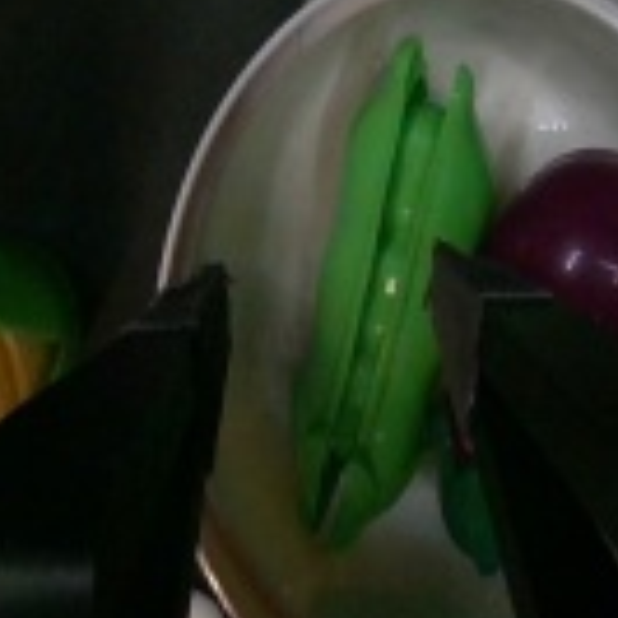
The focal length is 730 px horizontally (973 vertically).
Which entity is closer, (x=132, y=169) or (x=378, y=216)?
(x=378, y=216)

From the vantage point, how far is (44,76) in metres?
0.18

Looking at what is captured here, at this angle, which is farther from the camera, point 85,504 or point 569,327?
point 569,327

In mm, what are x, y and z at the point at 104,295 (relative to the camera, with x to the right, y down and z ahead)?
(-53, -3, 190)

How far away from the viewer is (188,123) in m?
0.18

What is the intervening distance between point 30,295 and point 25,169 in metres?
0.04

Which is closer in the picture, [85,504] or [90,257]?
[85,504]

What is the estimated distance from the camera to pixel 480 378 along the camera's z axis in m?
0.12

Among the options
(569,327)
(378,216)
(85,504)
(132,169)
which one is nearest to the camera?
(85,504)

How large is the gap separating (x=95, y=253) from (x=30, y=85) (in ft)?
0.12

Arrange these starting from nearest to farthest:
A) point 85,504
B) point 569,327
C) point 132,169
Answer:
point 85,504, point 569,327, point 132,169

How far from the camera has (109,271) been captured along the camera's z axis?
0.19 meters

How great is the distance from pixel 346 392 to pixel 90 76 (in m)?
0.09

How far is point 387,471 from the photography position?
16.0cm

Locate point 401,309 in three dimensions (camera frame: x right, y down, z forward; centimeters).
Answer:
(1.9, 0.0, 15.2)

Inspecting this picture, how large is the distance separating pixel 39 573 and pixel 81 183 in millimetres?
125

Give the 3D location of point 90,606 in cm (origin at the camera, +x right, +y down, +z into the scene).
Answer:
(-2.1, 2.1, 7.2)

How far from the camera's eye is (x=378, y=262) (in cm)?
15.1

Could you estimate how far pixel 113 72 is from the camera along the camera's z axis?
17.9 centimetres

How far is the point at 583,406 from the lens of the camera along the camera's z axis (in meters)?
0.09

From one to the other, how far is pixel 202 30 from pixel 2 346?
72mm

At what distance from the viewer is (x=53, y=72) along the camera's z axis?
0.590 feet
